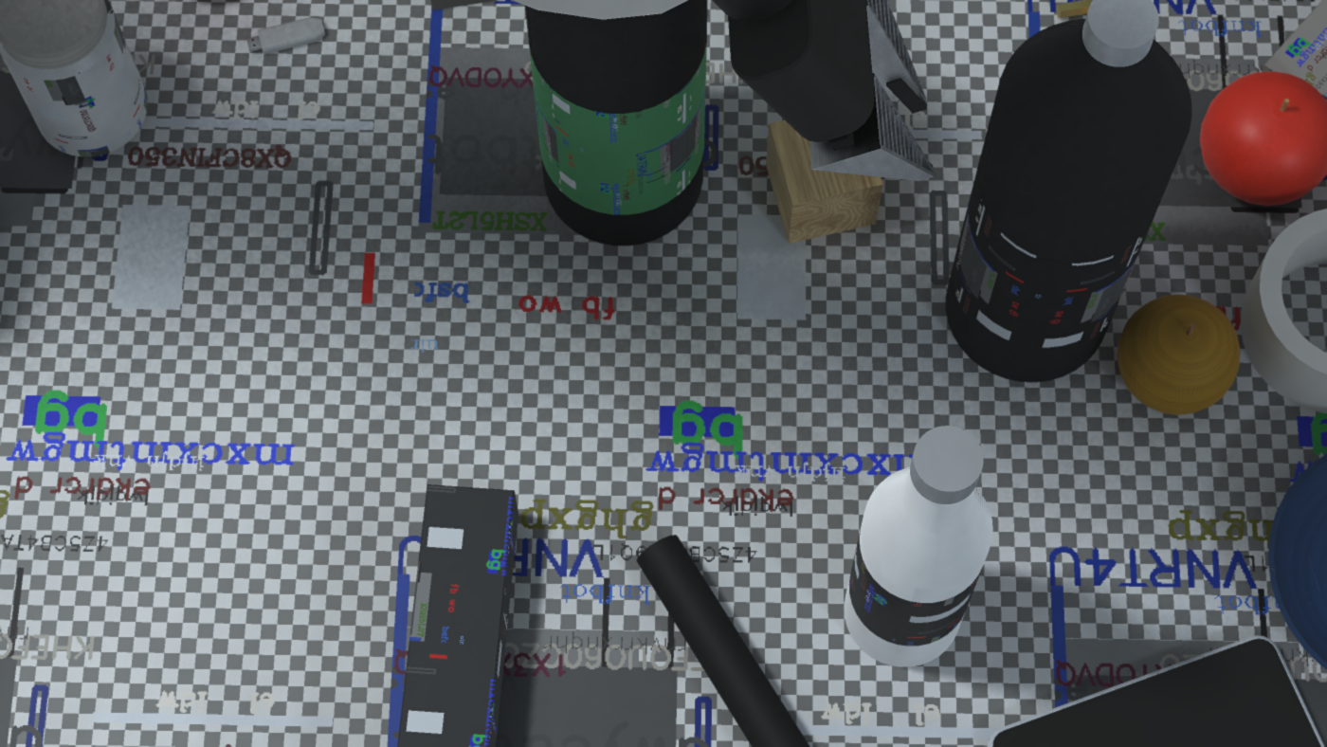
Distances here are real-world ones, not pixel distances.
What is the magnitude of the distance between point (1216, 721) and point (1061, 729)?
7.8 centimetres

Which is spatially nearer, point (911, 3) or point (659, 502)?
point (659, 502)

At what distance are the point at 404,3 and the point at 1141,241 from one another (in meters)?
0.456

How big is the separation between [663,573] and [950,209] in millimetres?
267

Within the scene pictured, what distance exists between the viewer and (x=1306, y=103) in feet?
4.368

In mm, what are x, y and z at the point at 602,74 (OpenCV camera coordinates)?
(-29, -141, 1193)

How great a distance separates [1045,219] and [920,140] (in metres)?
0.242

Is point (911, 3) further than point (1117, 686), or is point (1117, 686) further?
point (911, 3)

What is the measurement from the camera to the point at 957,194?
4.540ft

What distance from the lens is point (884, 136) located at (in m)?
0.979

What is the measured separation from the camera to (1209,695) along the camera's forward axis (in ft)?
4.172

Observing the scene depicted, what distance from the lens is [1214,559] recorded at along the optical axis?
1.307 metres

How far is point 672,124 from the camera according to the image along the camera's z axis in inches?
49.59

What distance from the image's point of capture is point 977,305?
129.1cm

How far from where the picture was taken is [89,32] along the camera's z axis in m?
1.293

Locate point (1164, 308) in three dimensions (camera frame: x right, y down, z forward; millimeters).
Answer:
(258, -33, 1301)
